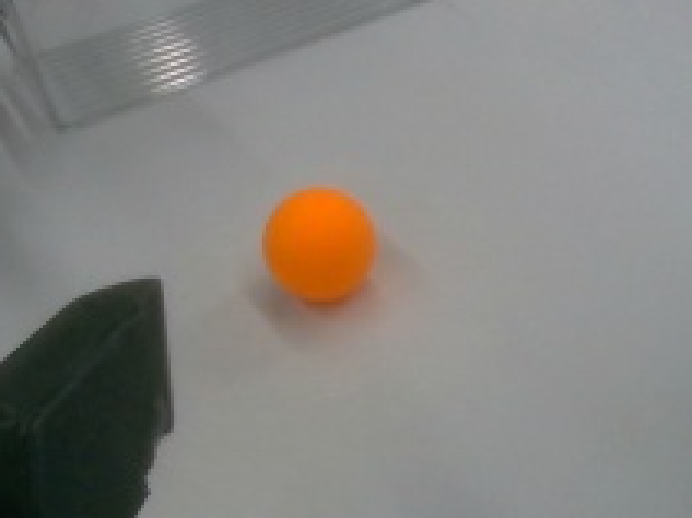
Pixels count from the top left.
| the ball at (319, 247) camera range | 24.2 cm |
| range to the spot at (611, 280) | 26.5 cm |
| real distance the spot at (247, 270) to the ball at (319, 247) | 5.2 cm |
